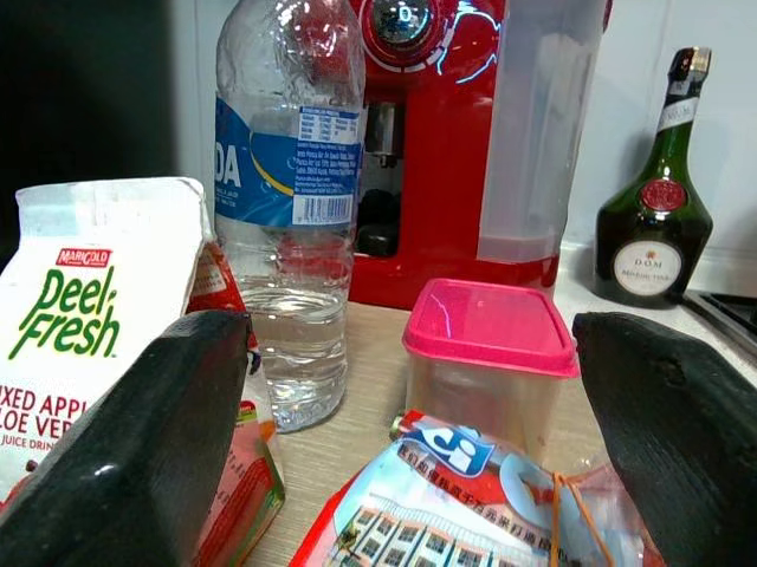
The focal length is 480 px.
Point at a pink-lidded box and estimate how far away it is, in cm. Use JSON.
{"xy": [490, 347], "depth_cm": 17.0}
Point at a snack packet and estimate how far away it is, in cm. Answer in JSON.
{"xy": [451, 496], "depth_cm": 12.8}
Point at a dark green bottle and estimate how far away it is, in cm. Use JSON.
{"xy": [655, 225], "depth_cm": 43.8}
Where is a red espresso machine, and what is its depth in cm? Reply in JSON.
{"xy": [434, 52], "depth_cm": 35.7}
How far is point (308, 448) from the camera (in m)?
0.213
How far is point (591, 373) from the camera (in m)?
0.096
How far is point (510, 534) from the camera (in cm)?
12.3
